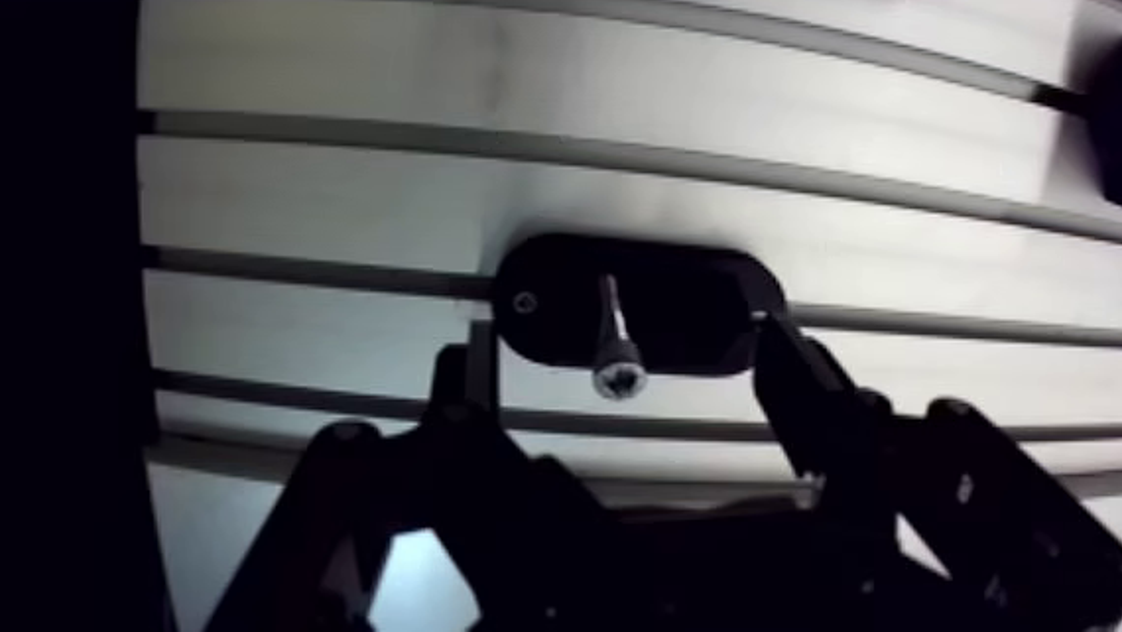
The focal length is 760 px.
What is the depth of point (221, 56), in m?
0.237
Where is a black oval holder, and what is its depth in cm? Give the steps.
Pixel: (634, 302)
Opposite edges: (488, 295), (751, 318)
Size in the image = sqrt((751 - 488)**2 + (318 - 295)**2) = 264 px
Real size ~ 9.0 cm
Depth = focal length * real size / size in the image = 760 * 9.0 / 264 = 25.9 cm
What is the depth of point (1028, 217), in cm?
25.8
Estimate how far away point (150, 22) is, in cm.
23.3
